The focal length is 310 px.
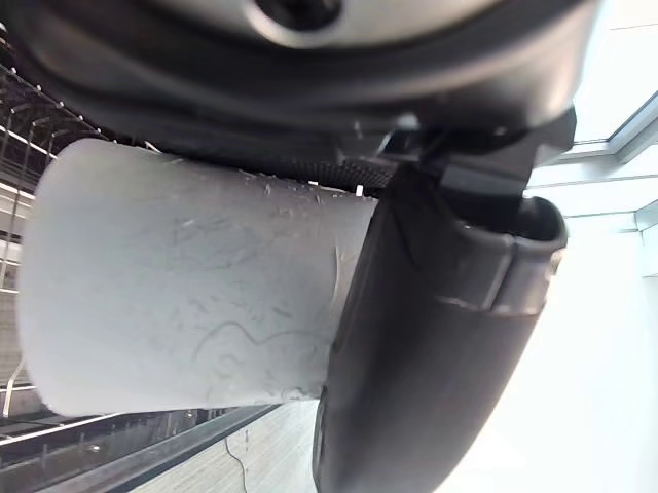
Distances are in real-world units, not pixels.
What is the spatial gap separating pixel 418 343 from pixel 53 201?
0.09m

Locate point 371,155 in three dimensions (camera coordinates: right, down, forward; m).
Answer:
(0.006, -0.021, 0.064)

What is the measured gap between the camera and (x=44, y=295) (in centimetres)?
7.0

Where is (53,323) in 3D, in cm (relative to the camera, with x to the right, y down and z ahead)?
(-6.6, 1.5, 7.0)

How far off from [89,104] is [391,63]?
0.05 meters

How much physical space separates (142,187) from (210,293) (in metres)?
0.03

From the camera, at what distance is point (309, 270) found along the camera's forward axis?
8.4 cm

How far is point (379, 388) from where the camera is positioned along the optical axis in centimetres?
6.8

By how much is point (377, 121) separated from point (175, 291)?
60 mm

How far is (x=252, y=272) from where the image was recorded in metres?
0.08

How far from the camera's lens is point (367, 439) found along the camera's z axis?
0.07 meters

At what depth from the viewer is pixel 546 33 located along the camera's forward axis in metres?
0.04

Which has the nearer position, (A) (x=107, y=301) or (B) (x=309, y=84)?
(B) (x=309, y=84)

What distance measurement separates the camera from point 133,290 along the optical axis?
73mm

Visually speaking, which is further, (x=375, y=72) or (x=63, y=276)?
(x=63, y=276)

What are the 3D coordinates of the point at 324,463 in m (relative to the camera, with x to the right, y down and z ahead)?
(-0.005, 0.051, 0.078)

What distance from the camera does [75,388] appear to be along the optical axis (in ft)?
0.25

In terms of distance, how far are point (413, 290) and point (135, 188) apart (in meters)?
0.07

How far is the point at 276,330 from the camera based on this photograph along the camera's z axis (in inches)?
3.26

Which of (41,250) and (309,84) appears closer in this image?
(309,84)

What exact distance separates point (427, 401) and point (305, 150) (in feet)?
0.19
